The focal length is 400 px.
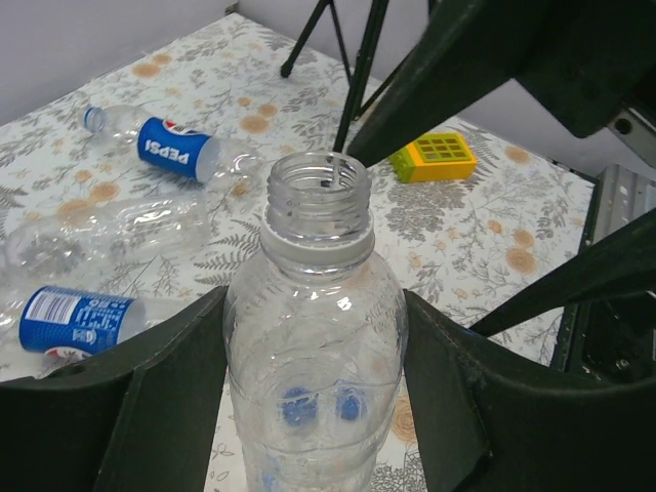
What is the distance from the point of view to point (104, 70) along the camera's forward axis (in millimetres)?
608

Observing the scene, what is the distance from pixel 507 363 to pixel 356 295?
4.3 centimetres

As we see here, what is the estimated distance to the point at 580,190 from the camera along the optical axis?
60.8 centimetres

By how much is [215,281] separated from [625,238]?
0.377 meters

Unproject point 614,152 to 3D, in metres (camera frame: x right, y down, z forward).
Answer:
(0.475, -0.157, 0.641)

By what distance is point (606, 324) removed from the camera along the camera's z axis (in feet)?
1.503

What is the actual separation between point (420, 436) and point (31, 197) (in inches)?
19.62

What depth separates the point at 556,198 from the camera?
587mm

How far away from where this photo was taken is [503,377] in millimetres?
70

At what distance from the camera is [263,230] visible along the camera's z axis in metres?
0.106

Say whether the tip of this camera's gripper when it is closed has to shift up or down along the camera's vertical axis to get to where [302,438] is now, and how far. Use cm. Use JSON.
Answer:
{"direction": "down", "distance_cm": 4.1}

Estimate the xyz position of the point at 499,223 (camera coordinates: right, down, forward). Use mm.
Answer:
(241, -35, 537)

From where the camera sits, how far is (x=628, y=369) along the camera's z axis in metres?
0.429

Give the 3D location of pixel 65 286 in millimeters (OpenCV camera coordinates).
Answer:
(-251, 36, 392)

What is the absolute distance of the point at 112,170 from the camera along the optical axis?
0.487 meters

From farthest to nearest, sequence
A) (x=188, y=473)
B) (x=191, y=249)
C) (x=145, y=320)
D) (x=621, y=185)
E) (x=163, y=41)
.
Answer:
(x=163, y=41)
(x=621, y=185)
(x=191, y=249)
(x=145, y=320)
(x=188, y=473)

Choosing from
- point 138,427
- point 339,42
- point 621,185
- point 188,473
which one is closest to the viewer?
point 138,427

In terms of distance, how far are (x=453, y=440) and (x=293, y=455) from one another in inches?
2.51

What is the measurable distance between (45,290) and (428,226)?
415mm

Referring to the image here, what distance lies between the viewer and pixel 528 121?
0.667m

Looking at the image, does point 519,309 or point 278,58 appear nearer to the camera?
point 519,309

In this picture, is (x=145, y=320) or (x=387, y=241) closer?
(x=145, y=320)

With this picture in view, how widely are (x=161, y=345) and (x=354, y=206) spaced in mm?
55

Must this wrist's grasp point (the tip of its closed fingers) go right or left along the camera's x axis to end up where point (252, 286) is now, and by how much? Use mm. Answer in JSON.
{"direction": "left", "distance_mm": 18}

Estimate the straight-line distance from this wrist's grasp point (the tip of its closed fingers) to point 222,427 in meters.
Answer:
0.247

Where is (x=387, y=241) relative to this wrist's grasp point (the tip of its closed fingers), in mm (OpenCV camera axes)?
(84, -28, 339)
